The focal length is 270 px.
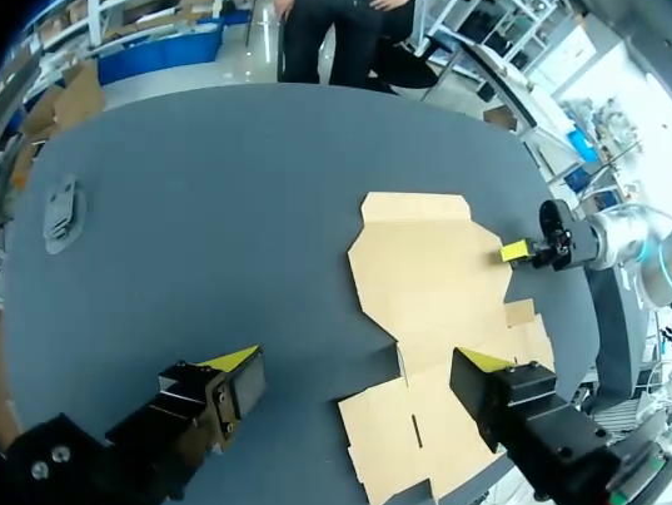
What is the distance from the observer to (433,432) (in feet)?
0.764

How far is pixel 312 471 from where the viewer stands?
189 millimetres

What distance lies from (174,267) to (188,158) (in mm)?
143

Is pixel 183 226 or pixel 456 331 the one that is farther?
pixel 456 331

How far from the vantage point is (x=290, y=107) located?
360 millimetres

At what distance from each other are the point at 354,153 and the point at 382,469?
1.297 feet

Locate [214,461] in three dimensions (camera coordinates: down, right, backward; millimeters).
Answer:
(192, -120, -168)

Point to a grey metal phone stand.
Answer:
[64,213]

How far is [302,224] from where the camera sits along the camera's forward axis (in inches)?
11.38

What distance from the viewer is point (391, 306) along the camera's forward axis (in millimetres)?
277

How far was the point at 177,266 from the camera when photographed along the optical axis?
23.3 cm

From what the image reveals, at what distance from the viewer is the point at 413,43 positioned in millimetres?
2052

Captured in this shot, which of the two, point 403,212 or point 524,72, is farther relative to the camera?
point 524,72

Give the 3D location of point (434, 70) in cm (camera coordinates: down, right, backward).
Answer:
(-196.2, 100.5, -218.0)

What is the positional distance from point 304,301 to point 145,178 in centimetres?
24.9

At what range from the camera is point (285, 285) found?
25.9 cm

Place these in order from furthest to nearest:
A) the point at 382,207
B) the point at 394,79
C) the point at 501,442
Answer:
the point at 394,79, the point at 382,207, the point at 501,442

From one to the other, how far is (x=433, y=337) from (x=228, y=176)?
307 mm
